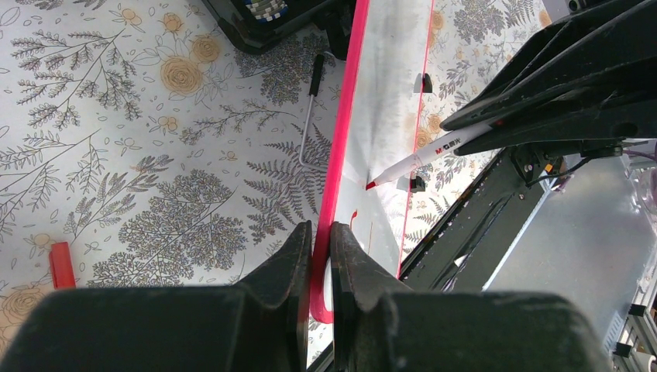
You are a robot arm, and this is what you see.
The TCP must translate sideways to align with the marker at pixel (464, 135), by 7.8 centimeters to the right.
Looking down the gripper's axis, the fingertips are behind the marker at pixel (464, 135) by 6.2 centimeters.
